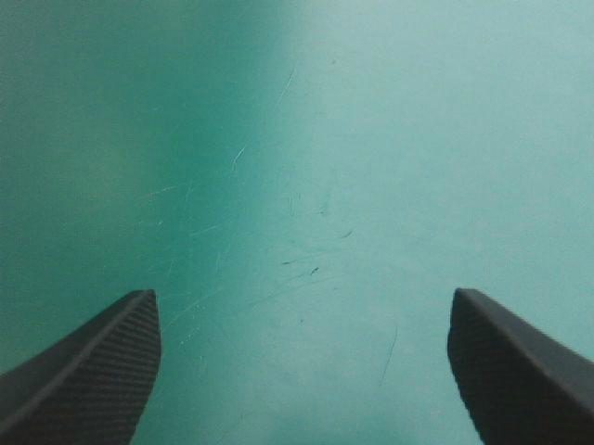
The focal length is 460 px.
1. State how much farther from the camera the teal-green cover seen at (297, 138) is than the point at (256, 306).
Approx. 60 mm.
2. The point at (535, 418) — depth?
Approx. 82 mm.
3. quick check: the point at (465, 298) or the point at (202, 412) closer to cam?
The point at (465, 298).
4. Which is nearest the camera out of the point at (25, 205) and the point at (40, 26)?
The point at (25, 205).
